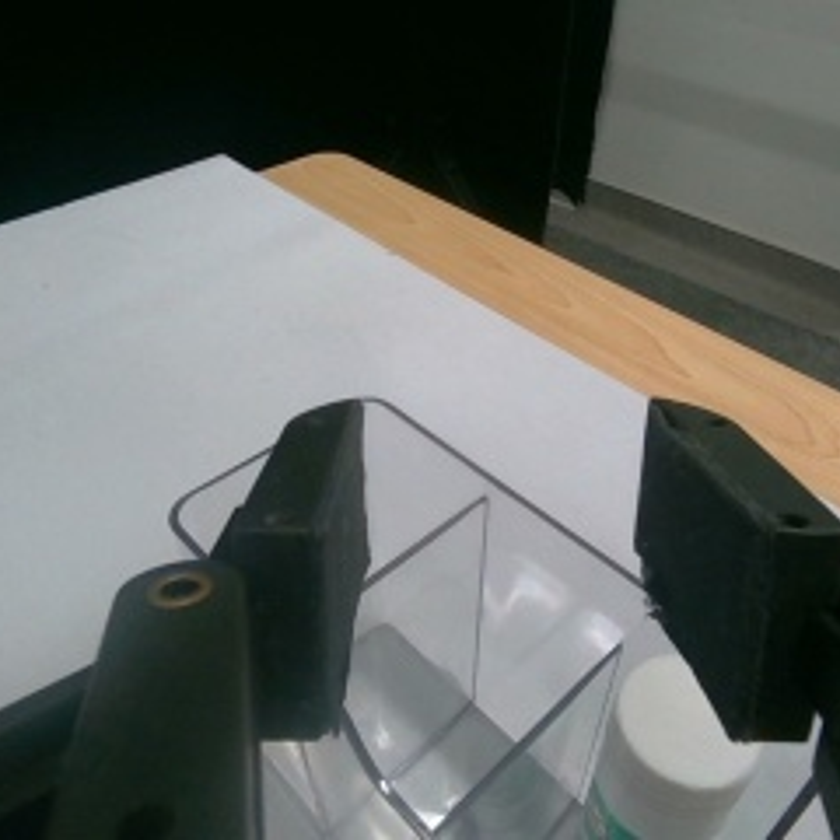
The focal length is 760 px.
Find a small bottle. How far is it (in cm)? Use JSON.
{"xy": [670, 778], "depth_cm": 12.4}
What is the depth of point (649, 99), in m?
1.67
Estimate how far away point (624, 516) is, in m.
0.31
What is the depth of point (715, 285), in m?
1.67
